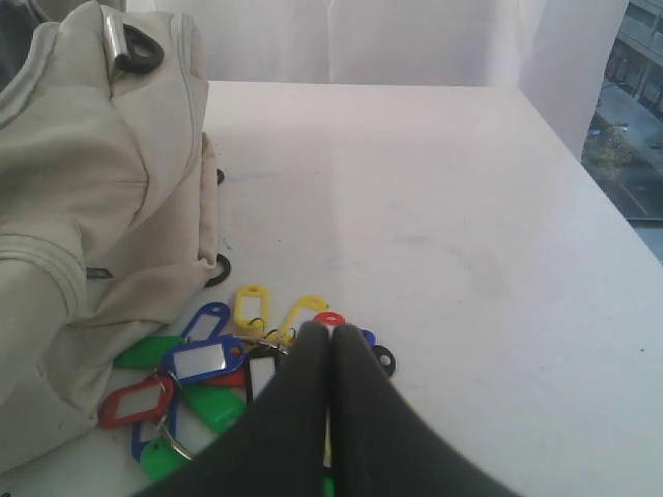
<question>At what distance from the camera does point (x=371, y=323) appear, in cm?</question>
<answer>The distance from the camera to point (x=371, y=323) is 34.8 cm.</answer>
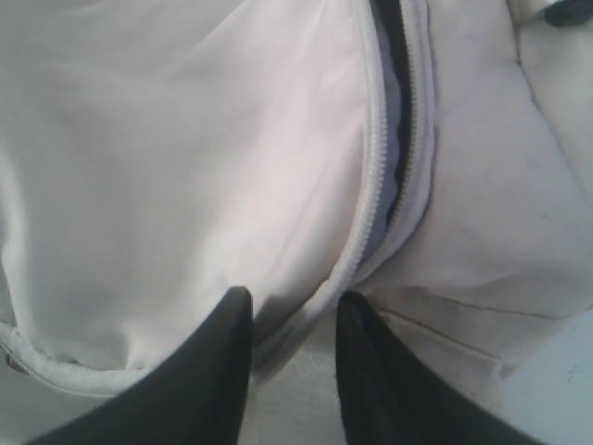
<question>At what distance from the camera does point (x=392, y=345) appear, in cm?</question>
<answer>The distance from the camera to point (x=392, y=345) is 9.1 cm.</answer>
